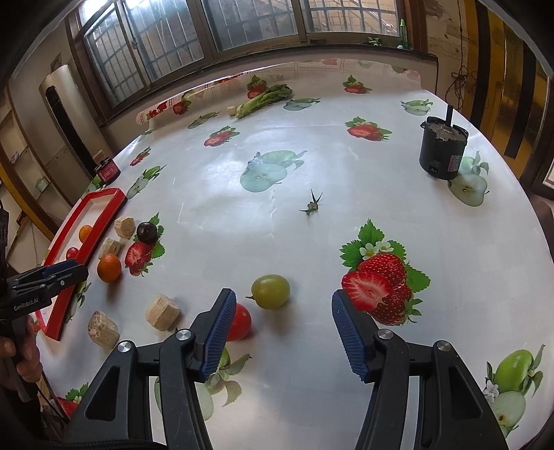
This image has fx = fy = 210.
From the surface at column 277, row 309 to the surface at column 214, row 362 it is 0.09 metres.
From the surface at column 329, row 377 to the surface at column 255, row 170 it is 0.25 metres.
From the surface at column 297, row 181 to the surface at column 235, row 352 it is 0.19 metres.
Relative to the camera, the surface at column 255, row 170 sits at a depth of 0.27 metres.
